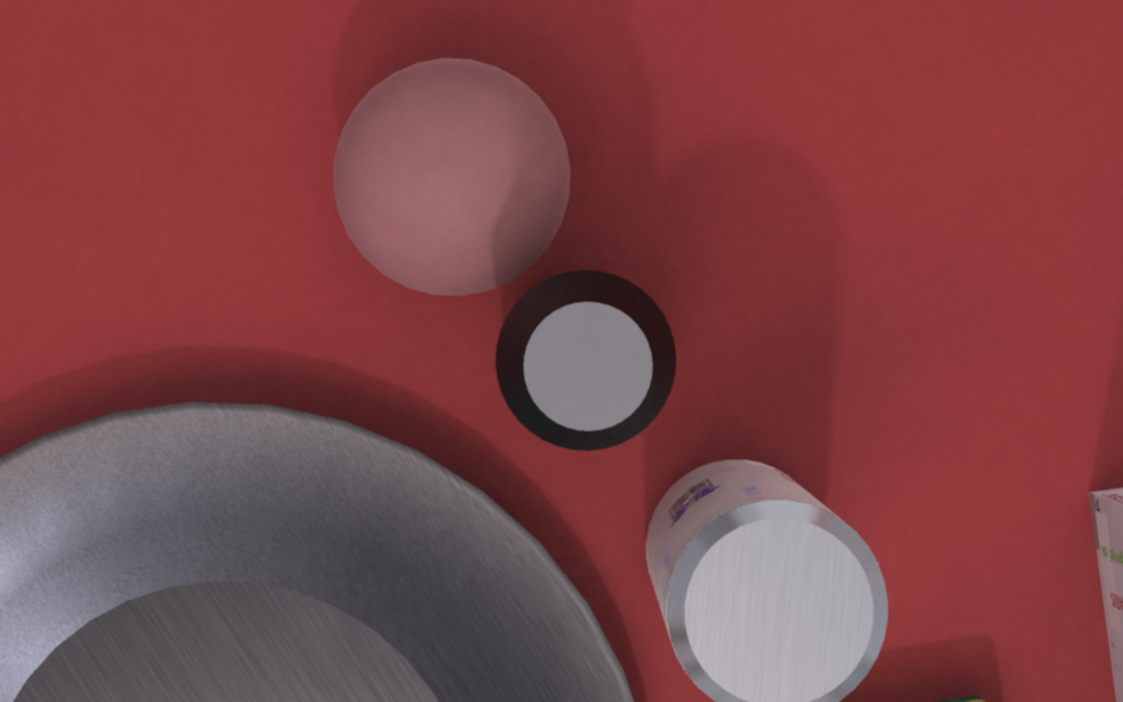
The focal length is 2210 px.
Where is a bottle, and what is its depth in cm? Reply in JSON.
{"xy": [585, 360], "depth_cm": 51.5}
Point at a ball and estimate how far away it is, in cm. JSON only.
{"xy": [452, 176], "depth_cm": 59.0}
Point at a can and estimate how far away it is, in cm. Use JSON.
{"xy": [764, 587], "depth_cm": 52.6}
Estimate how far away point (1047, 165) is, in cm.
65.7
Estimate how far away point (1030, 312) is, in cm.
65.8
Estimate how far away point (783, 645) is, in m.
0.526
